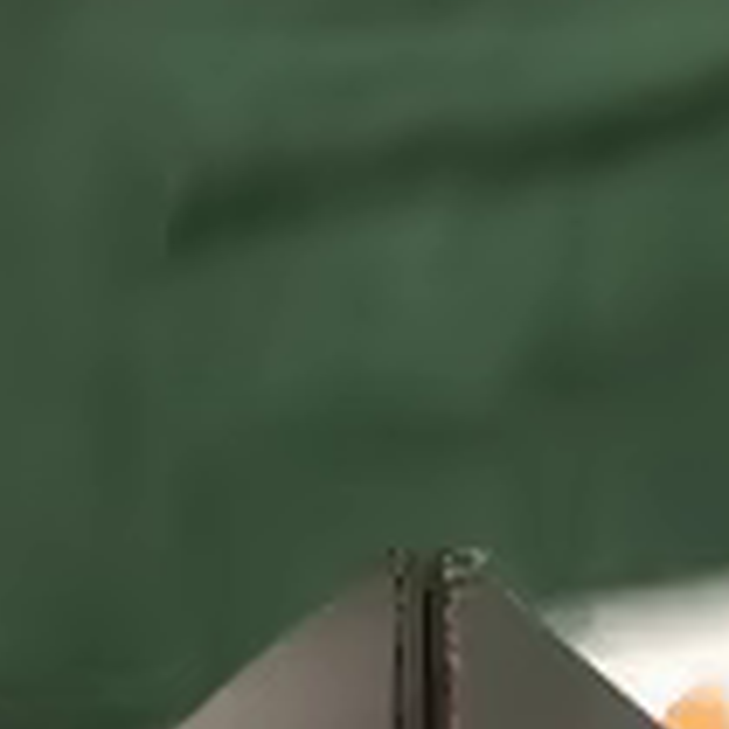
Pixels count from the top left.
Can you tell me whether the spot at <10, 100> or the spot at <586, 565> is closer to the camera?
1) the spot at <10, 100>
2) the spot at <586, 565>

1

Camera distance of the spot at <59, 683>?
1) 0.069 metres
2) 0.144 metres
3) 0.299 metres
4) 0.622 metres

3

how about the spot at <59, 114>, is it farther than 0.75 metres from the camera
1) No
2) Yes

1

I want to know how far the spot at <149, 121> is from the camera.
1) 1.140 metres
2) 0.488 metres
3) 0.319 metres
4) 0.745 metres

3

